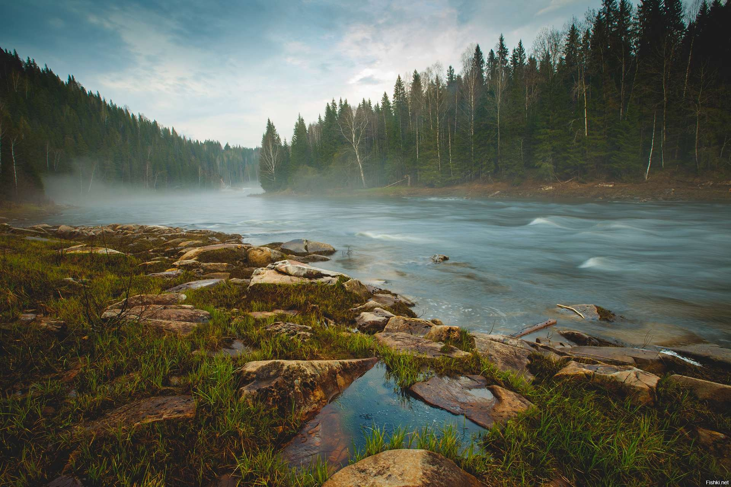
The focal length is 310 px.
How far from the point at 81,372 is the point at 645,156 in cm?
4398

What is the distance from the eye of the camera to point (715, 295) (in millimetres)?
7344

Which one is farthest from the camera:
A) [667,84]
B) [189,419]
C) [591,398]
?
[667,84]

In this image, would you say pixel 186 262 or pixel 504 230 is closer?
pixel 186 262

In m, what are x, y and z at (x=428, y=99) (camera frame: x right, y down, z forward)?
(8.89, -20.26, 43.00)

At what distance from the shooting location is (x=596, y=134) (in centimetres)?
3138

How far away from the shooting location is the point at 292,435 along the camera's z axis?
216 cm

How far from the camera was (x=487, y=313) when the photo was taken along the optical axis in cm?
607

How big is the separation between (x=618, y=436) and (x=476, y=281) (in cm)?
613

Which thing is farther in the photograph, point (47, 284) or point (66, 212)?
point (66, 212)

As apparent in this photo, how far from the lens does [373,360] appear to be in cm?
318

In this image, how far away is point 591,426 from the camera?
2.29m

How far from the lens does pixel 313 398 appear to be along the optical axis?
2.47 metres

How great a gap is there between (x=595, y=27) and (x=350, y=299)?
46019 millimetres

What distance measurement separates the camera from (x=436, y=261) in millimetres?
10164

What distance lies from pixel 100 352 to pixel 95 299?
5.38ft

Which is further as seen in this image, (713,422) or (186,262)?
(186,262)

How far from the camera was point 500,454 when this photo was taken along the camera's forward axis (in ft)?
6.81

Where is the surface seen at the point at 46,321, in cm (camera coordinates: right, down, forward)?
(-319, 78, 307)

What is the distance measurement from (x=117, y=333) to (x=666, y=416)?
5.08 metres

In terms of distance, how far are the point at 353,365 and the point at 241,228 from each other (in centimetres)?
1809

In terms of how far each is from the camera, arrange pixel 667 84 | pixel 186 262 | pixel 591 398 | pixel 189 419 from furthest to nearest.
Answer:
pixel 667 84
pixel 186 262
pixel 591 398
pixel 189 419

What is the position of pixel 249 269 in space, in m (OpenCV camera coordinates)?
(-2.77, 0.62, 7.36)
